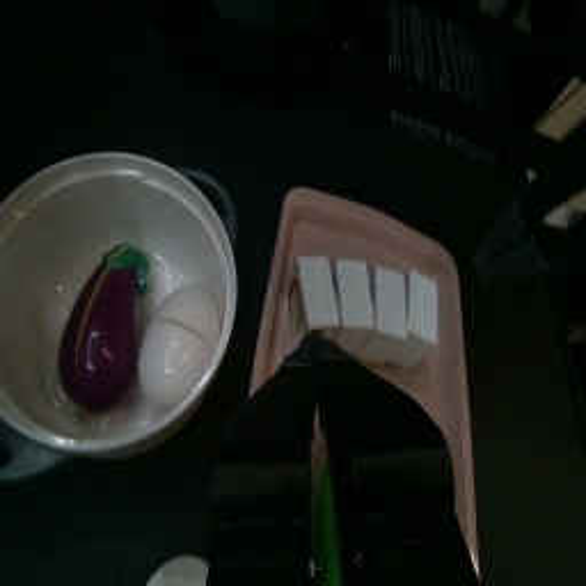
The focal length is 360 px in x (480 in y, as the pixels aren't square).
deeper object, the white bowl at (42, 218) vs the spot at pixel (555, 330):
spot at pixel (555, 330)
more distant: the spot at pixel (191, 209) or the spot at pixel (339, 227):
spot at pixel (339, 227)
the spot at pixel (191, 449)-the spot at pixel (417, 371) closer to camera:
spot at pixel (191, 449)
estimated depth of the spot at pixel (248, 282) (cm):
26.4
the spot at pixel (571, 525) camera distance (cm):
26.6
